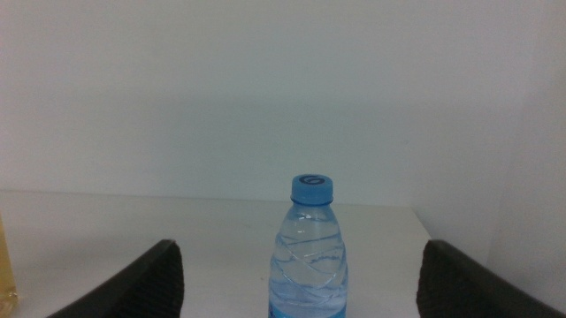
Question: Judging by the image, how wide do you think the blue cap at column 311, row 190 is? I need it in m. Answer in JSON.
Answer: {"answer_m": 0.03}

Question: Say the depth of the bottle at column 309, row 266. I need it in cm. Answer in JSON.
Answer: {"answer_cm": 30}

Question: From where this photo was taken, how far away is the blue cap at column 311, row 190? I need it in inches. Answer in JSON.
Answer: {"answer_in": 12}

